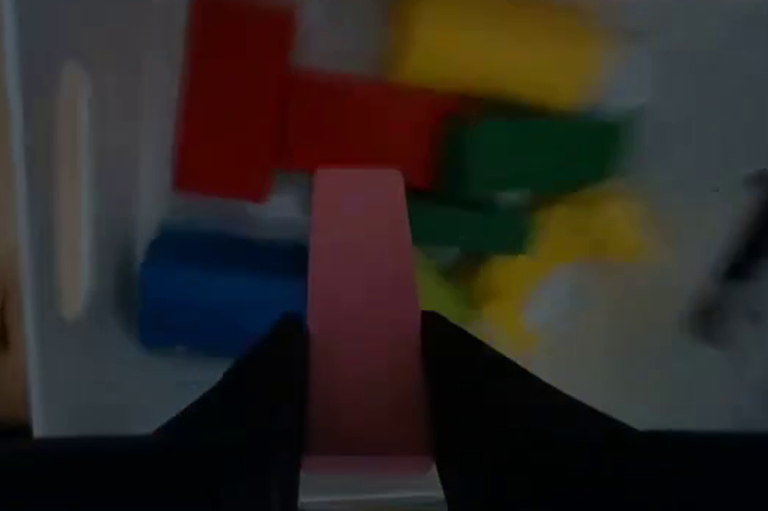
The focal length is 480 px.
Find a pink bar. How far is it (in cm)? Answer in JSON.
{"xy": [368, 392], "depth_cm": 8.5}
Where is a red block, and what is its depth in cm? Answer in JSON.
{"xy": [240, 46], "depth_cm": 13.6}
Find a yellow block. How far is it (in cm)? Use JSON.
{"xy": [489, 45], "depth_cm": 14.2}
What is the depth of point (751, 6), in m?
0.189
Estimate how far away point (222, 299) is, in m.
0.159
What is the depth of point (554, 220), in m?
0.173
